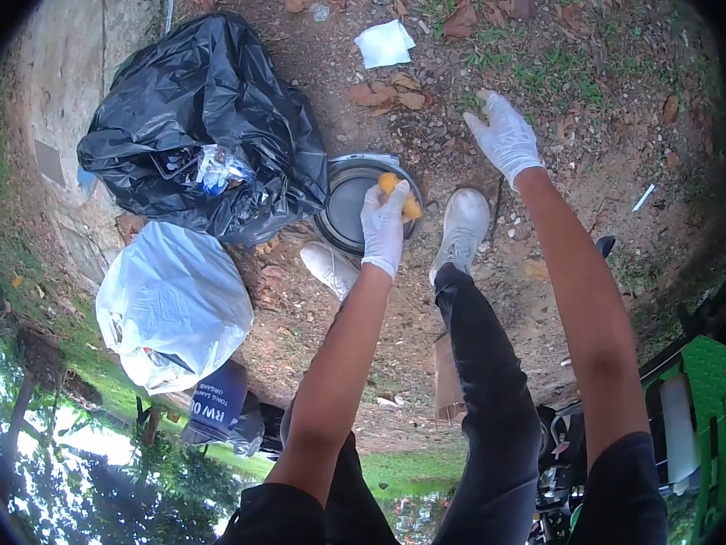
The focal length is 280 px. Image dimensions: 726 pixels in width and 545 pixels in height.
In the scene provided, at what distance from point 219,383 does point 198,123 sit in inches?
58.17

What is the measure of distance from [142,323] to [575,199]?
116.7cm

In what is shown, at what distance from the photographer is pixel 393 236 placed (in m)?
0.397

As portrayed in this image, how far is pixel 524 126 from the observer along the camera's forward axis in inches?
12.70

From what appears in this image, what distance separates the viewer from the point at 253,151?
0.470 metres

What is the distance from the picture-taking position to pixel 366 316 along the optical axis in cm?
37.4

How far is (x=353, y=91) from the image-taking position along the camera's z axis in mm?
497

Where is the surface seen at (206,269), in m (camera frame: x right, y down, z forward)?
(-0.457, -0.011, 0.723)

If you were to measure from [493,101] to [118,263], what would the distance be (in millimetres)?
1064

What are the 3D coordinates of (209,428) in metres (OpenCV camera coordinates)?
(-0.925, 0.925, 1.286)

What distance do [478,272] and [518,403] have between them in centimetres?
49.3

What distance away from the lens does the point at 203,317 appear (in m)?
0.679

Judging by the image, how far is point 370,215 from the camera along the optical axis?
41.3cm

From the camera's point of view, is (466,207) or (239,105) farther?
(466,207)

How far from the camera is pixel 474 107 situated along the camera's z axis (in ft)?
1.556

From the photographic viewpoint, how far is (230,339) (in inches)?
31.01

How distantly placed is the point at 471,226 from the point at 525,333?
61.1 cm

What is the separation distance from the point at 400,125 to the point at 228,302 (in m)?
0.675

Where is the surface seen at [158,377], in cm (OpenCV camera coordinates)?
(-68.8, 34.3, 69.7)
